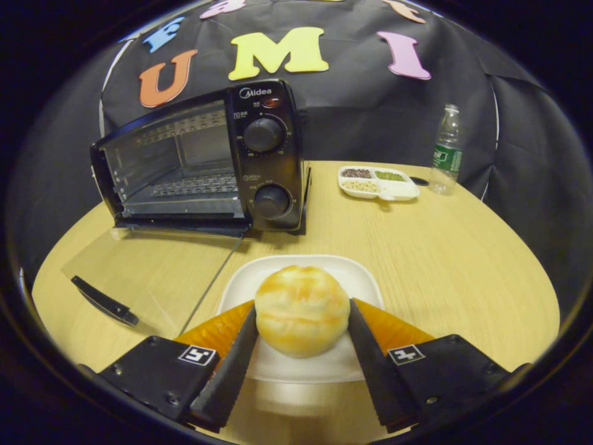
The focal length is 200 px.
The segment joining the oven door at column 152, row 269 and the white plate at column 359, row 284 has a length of 25.9 cm.
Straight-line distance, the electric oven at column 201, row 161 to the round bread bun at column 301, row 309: 40.6 cm.
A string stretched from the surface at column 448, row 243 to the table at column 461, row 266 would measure 5.0 cm.
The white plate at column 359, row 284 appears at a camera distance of 17.8 cm.
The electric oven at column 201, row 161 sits 38.2 cm from the camera.
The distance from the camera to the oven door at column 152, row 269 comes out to 20.8 cm.
